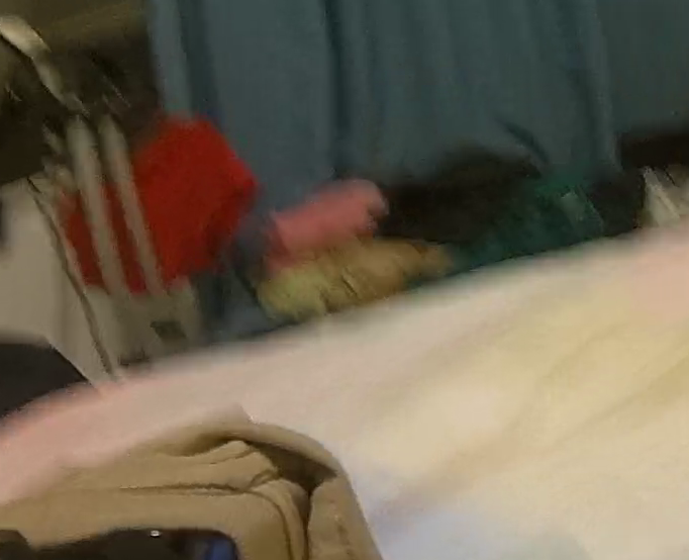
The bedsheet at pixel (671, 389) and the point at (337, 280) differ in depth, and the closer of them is the bedsheet at pixel (671, 389).
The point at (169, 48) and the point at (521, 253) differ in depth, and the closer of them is the point at (521, 253).
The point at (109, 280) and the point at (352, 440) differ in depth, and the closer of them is the point at (352, 440).
